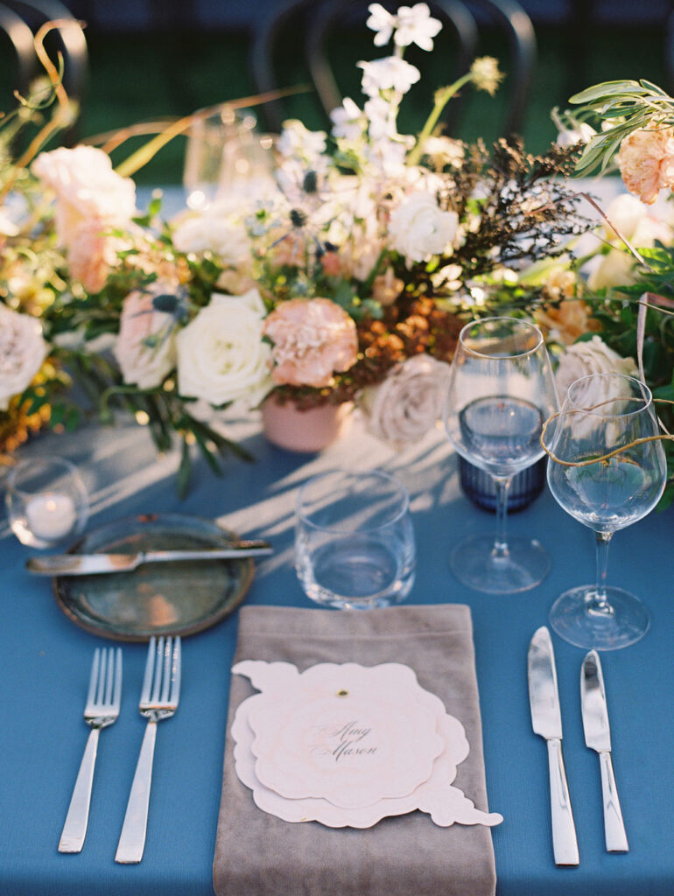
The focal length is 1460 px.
What's the depth of the wine glass at (604,494) in this frame?
Options: 60.1 cm | 201.4 cm | 110.0 cm | 32.8 cm
110.0 cm

Given the dinner knife at (139,559) and the scalloped blush place card at (347,738), return the one closer to the camera.
Options: the scalloped blush place card | the dinner knife
the scalloped blush place card

Do you know how wide the wine glass at (604,494) is?
Options: 15.1 cm | 8.1 cm
8.1 cm

How big is the wine glass at (604,494) along its longest side?
Options: 20.7 cm | 12.0 cm
20.7 cm

Whats the length of the dinner knife at (139,559)
Options: 46.5 cm | 21.2 cm
21.2 cm

The dinner fork at (154,712) — depth?
Options: 321.4 cm | 111.3 cm | 189.2 cm | 546.1 cm
111.3 cm

Tell me the distance between the dinner fork at (154,712) and the wine glass at (604,494).
Options: 38.1 cm | 69.3 cm
38.1 cm

